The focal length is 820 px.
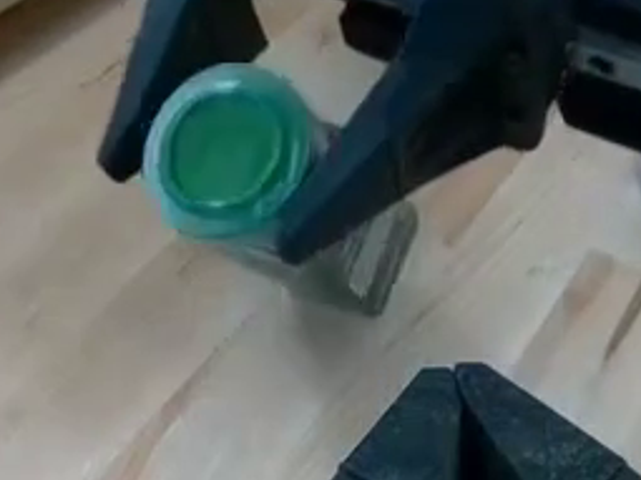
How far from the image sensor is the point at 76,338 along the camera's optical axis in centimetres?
28.7

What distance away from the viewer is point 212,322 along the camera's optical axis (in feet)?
0.954

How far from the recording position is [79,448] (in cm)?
26.1

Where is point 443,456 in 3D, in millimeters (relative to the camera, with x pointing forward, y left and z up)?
(76, -12, -20)

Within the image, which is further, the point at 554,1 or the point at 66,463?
the point at 66,463

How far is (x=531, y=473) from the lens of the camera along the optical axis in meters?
0.071

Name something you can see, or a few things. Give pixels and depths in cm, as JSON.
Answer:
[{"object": "green-lidded spice jar", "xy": [230, 159], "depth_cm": 18.9}]

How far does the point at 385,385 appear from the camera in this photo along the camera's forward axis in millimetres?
276

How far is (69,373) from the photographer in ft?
0.912

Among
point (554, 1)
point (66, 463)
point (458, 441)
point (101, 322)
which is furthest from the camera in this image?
point (101, 322)

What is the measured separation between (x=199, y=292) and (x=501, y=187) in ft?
0.424

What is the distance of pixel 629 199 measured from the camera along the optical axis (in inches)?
12.96

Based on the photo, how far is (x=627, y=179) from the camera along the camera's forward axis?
1.103 feet

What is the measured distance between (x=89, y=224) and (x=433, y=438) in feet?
0.848

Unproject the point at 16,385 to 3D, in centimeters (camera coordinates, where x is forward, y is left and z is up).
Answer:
(27.5, 10.1, -4.9)

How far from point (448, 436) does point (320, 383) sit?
198 mm

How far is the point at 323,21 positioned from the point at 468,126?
8.04 inches

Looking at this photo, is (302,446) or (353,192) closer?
(353,192)
